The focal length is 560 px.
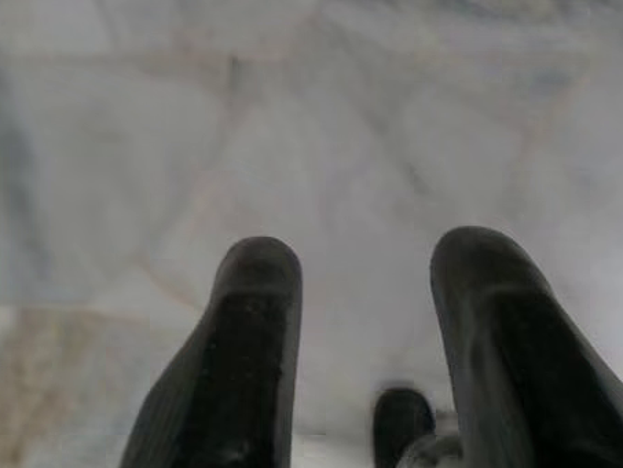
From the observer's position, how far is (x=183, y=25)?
2.424ft

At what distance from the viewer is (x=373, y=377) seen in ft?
2.053

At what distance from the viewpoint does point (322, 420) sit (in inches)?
24.54

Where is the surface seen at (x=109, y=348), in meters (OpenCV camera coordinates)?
(-0.237, 0.134, 0.659)

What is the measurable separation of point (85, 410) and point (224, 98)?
1.341 feet

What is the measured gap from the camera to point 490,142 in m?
0.662

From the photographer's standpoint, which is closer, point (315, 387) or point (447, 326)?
point (447, 326)

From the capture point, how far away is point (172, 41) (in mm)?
734

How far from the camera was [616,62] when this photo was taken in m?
0.674

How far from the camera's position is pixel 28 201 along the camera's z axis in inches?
27.63

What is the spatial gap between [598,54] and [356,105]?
1.013 feet

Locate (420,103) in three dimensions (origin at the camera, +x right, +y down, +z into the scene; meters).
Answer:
(0.133, -0.160, 0.676)

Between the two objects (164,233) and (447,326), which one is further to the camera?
(164,233)

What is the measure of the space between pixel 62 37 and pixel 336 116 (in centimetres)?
40.8

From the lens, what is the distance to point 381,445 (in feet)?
1.930

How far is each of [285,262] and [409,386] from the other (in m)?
0.569

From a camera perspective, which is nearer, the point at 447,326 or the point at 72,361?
the point at 447,326

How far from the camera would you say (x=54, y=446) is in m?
0.649

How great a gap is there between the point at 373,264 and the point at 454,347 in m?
0.564

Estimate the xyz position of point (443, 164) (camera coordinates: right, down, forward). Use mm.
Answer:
(158, -84, 661)

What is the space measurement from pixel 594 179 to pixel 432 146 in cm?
19.6
